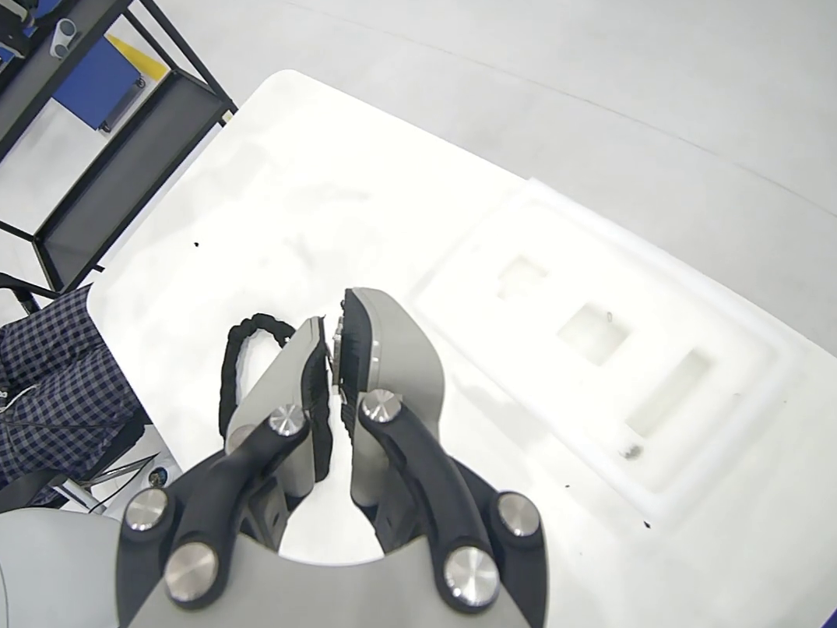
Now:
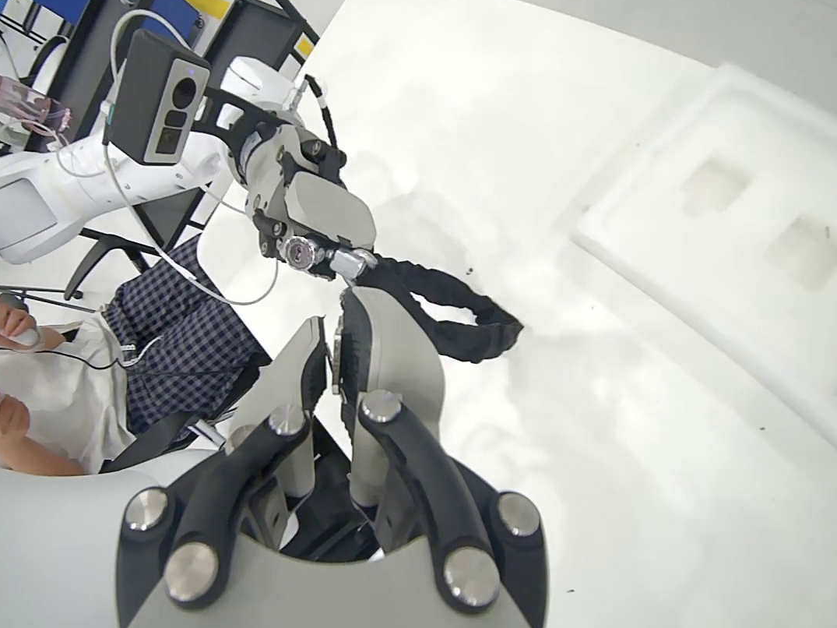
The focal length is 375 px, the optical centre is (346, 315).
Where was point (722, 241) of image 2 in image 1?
[525, 321]
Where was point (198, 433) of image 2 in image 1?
[67, 496]
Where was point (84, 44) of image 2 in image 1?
[6, 88]
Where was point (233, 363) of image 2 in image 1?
[114, 418]
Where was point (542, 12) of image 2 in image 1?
[407, 126]
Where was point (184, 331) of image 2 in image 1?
[63, 381]
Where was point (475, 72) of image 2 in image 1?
[352, 167]
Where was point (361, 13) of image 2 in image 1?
[267, 104]
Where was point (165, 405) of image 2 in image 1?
[29, 461]
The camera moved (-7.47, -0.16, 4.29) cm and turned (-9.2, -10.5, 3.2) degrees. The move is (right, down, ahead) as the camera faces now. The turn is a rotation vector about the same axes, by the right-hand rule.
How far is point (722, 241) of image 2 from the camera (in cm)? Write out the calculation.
Match in image 1: (525, 321)
Lens distortion: too large to triangulate
Depth ≈ 30.5 cm
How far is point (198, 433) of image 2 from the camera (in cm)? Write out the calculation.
Match in image 1: (67, 496)
Lens distortion: too large to triangulate
Depth ≈ 86.6 cm
